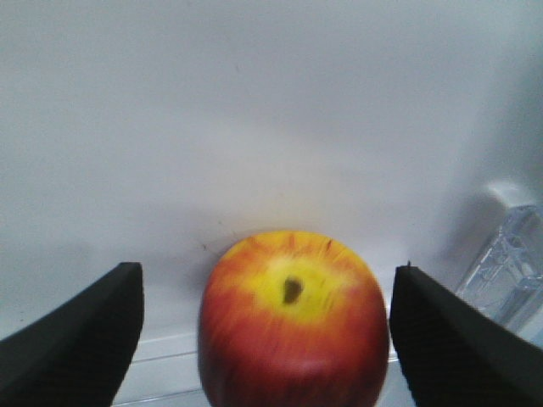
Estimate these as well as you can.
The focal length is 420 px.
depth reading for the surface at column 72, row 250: 6.4 inches.
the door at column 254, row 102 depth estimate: 5.6 inches.
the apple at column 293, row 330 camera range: 4.9 inches.
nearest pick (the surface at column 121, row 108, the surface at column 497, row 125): The surface at column 121, row 108.
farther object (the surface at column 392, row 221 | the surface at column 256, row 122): The surface at column 392, row 221.
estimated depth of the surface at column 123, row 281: 4.0 inches.
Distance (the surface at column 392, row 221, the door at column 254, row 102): 3.5 inches.
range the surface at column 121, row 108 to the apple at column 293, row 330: 3.4 inches.
